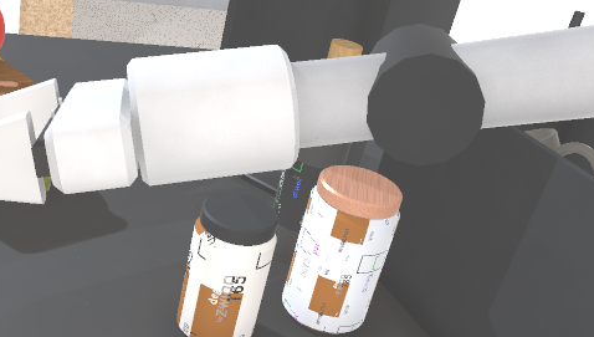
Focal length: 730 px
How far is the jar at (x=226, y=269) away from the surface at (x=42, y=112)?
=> Close to 225 mm.
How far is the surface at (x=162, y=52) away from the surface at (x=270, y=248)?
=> Close to 784 mm.
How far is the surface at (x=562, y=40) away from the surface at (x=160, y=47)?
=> Close to 1043 mm.
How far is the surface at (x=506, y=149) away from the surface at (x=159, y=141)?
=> Close to 372 mm.
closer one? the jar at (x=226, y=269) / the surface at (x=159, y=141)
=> The surface at (x=159, y=141), it seems.
